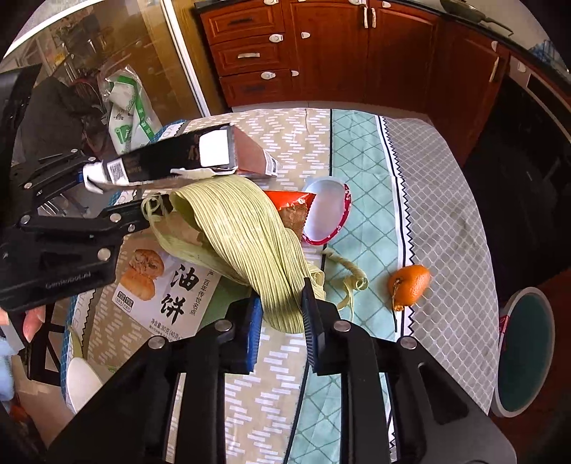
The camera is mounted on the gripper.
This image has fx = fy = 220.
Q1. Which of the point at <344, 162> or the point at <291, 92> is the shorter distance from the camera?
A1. point at <344, 162>

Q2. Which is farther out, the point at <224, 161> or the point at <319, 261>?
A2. point at <319, 261>

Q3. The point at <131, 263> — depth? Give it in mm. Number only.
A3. 163

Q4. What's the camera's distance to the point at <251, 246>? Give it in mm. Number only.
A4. 101

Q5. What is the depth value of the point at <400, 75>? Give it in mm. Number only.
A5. 832

